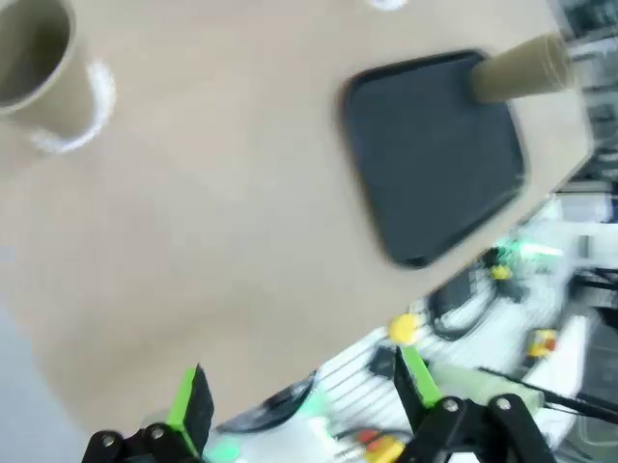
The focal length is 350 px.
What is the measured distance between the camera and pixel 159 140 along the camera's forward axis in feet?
1.040

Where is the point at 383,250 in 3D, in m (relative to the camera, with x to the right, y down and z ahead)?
(0.094, 0.017, 0.431)

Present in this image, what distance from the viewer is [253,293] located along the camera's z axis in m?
0.368

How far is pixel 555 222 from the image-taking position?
766 mm

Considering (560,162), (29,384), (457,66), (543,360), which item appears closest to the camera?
(29,384)

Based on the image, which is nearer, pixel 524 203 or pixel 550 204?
pixel 524 203

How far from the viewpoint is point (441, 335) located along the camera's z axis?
678mm

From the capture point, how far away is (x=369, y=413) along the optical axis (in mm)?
623

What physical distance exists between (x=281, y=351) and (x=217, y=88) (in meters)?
0.298

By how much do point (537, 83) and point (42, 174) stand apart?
1.944ft

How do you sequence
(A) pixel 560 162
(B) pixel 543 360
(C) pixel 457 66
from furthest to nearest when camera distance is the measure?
(B) pixel 543 360, (A) pixel 560 162, (C) pixel 457 66

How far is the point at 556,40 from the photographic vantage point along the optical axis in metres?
0.337

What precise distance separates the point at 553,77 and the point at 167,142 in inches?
18.37

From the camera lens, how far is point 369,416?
2.047ft

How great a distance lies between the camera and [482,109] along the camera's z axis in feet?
1.592

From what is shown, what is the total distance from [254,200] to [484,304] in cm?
63.7

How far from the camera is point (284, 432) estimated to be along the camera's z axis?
0.480 m

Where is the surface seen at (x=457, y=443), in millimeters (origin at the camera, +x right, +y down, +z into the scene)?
(43, 60, 82)

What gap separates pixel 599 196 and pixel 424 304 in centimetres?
195.5

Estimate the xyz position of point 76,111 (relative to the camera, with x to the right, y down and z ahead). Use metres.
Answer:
(-0.180, -0.097, 0.217)

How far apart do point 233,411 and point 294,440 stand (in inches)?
6.07

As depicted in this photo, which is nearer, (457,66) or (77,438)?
(77,438)

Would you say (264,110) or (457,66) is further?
(457,66)
